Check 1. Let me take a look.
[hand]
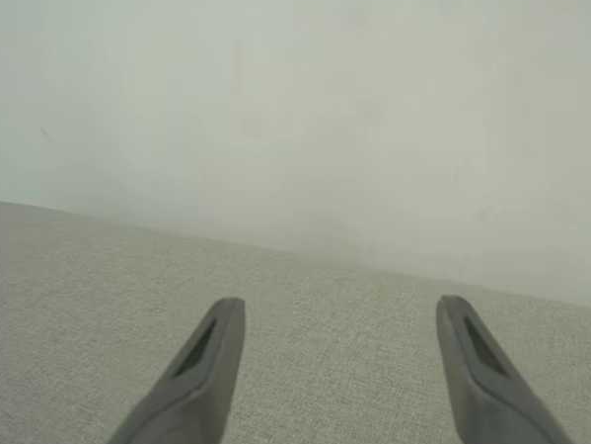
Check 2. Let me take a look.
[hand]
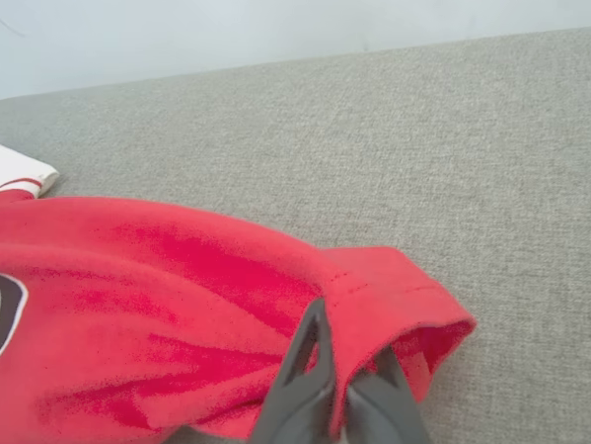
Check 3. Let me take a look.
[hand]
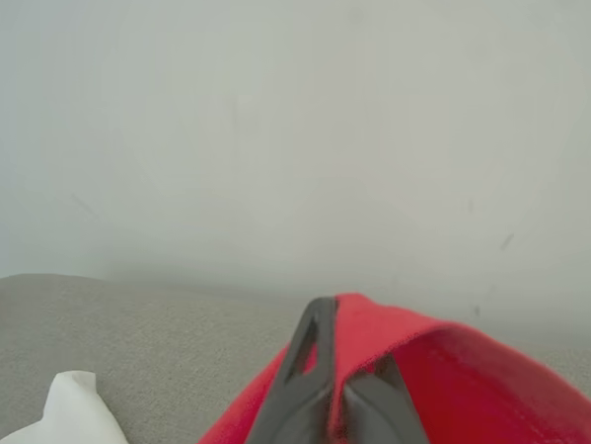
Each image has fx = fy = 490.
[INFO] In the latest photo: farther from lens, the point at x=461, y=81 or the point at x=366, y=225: the point at x=366, y=225
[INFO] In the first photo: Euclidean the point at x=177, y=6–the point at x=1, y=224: 26 cm
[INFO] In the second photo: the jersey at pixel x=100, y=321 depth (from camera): 15 cm
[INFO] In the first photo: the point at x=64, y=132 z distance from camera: 64 cm
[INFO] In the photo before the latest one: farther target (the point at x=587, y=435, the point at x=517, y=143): the point at x=517, y=143
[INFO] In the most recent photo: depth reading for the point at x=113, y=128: 58 cm
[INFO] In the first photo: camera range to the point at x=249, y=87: 50 cm
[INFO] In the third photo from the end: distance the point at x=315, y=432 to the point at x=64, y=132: 55 cm
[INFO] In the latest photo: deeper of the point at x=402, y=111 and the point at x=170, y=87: the point at x=170, y=87
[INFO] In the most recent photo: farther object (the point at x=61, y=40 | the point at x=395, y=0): the point at x=61, y=40
